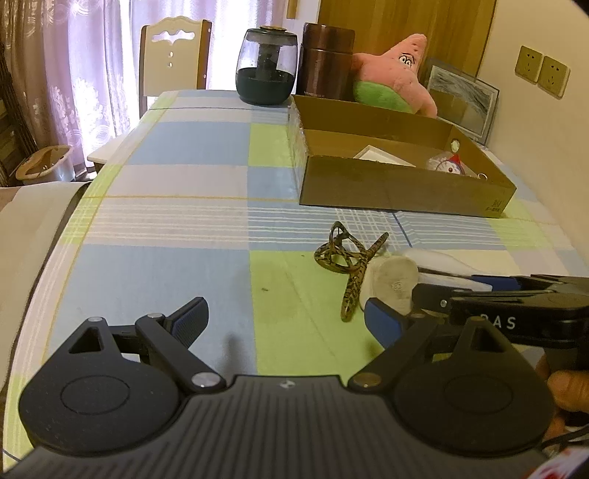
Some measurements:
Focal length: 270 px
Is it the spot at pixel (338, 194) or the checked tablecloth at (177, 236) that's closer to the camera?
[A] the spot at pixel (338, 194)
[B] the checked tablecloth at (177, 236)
B
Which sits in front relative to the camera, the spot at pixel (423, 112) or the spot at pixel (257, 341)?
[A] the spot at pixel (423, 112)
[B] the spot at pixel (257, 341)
B
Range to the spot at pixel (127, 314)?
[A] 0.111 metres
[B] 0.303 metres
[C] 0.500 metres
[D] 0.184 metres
D
